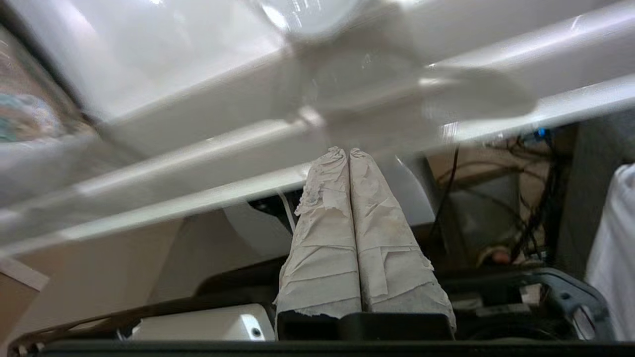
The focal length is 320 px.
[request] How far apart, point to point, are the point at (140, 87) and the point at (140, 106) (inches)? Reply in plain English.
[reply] The straight-line distance between the point at (140, 87) and the point at (140, 106) is 1.4 inches.
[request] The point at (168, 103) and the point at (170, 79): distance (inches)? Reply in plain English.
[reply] The estimated distance from the point at (170, 79) to the point at (168, 103) is 1.7 inches.
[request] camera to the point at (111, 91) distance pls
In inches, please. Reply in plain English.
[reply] The depth of the point at (111, 91) is 18.0 inches.
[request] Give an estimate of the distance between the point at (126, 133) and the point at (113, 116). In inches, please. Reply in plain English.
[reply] The Euclidean distance from the point at (126, 133) to the point at (113, 116) measures 1.2 inches.
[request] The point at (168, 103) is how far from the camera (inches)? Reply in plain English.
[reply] The depth of the point at (168, 103) is 18.2 inches.
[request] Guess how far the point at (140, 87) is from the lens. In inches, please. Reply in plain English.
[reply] The distance from the camera to the point at (140, 87) is 17.6 inches.
